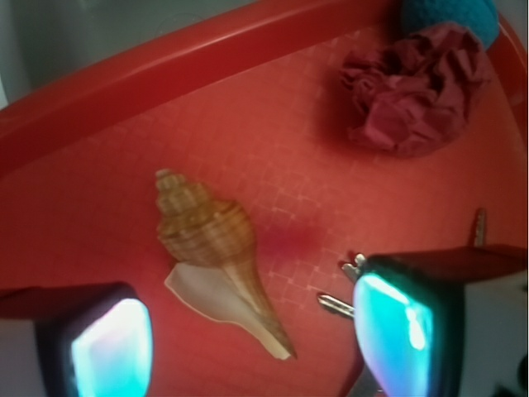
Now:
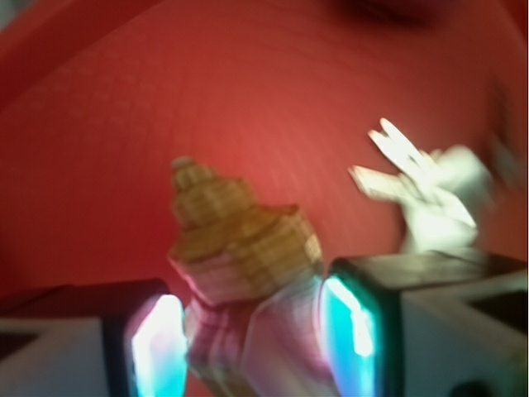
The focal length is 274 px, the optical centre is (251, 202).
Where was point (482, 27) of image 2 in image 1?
[481, 149]
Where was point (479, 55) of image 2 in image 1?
[472, 178]
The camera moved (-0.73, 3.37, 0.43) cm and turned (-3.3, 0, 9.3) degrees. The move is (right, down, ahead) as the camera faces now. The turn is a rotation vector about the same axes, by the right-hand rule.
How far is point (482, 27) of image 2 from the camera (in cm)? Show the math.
Same point in image 1: (481, 149)
Lens distortion: too large to triangulate
Depth by eye ~ 11.1 cm
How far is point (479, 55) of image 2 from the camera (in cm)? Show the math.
Same point in image 1: (472, 178)
Lens distortion: too large to triangulate
Depth by eye ~ 11.2 cm
